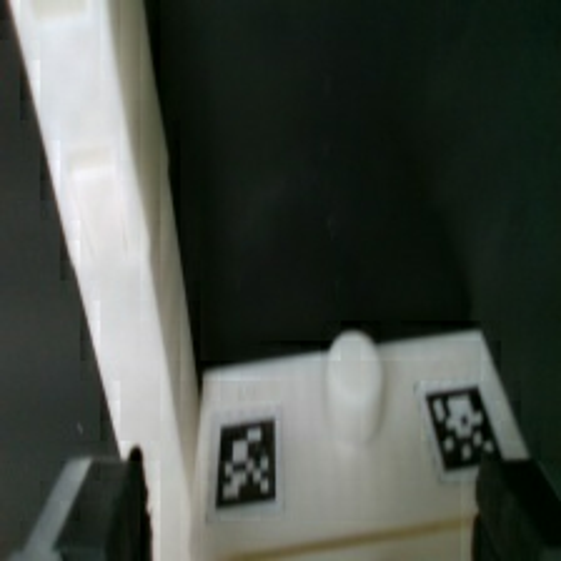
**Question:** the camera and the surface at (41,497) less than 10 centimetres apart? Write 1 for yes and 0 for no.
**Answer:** 0

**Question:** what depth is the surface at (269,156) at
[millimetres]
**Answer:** 135 millimetres

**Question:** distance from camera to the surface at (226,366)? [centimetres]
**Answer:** 16 centimetres

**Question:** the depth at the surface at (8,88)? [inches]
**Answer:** 5 inches

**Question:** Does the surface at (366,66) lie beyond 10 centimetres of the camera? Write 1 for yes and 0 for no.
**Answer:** 1

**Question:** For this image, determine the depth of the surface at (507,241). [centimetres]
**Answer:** 15 centimetres

